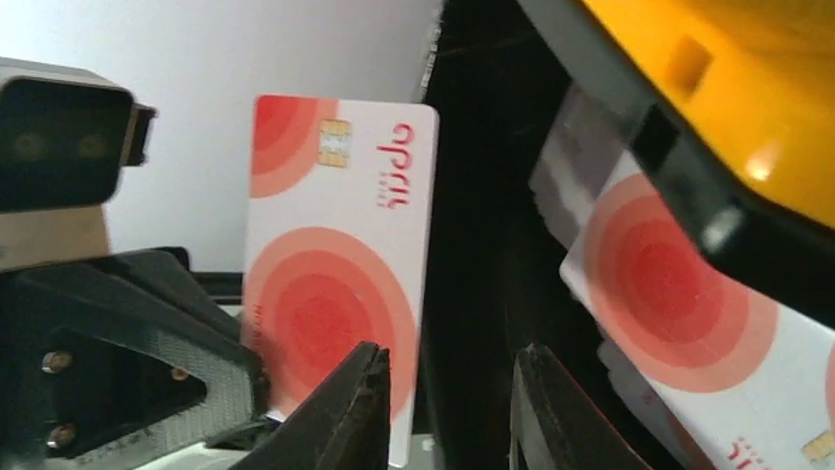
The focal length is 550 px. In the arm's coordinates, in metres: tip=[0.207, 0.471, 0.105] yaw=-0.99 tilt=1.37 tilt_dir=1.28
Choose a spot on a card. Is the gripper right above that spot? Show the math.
Card: at (341, 184)
Going straight down, the gripper lands at: (764, 365)
Error right in the image ≈ -0.030 m
Error up in the image ≈ 0.042 m
Image right, in the arm's axes = (cos(yaw), sin(yaw)) = (cos(-0.99), sin(-0.99)) = (0.549, -0.836)
Image up, in the arm's axes = (-sin(yaw), cos(yaw)) = (0.836, 0.549)
Move = error right × image right + error up × image up = -0.030 × (0.549, -0.836) + 0.042 × (0.836, 0.549) = (0.019, 0.048) m
New position = tip + move = (0.207, 0.471) + (0.019, 0.048) = (0.226, 0.519) m
Length of the move = √(0.019² + 0.048²) = 0.052 m
Lined up (within 0.02 m)? 0.052 ≥ 0.02, so no
